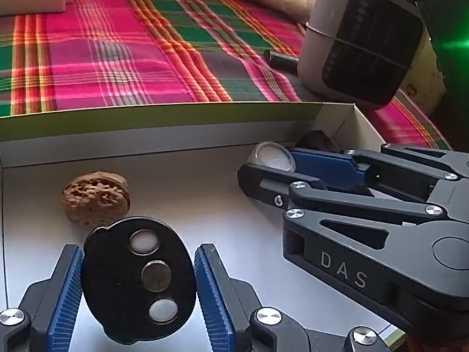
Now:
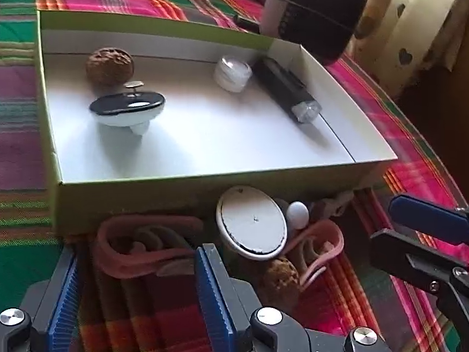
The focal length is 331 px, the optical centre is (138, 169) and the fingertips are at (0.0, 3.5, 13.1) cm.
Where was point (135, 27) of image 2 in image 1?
[131, 121]
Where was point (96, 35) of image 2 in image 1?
[79, 138]
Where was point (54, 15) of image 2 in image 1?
[19, 116]
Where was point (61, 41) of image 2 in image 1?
[30, 150]
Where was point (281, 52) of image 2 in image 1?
[329, 118]
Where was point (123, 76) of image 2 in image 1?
[115, 213]
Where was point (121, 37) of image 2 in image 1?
[113, 136]
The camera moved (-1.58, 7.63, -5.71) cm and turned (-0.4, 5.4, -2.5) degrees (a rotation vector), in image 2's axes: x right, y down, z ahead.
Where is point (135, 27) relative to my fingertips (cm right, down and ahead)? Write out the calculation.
In image 1: (131, 121)
Lens distortion: too large to triangulate
Depth ≈ 22.2 cm
Right of the camera ≈ -0.2 cm
Down from the camera ≈ -10.2 cm
Offset = (right, down, depth) − fingertips = (-0.2, -10.2, 22.2) − (0.0, 3.5, 13.1) = (-0.2, -13.7, 9.1) cm
Would the fingertips close on that exact spot? no
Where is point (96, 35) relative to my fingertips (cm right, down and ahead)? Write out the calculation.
In image 1: (79, 138)
Lens distortion: too large to triangulate
Depth ≈ 21.8 cm
Right of the camera ≈ -2.9 cm
Down from the camera ≈ -9.4 cm
Offset = (right, down, depth) − fingertips = (-2.9, -9.4, 21.8) − (0.0, 3.5, 13.1) = (-2.9, -12.9, 8.7) cm
Would the fingertips close on that exact spot? no
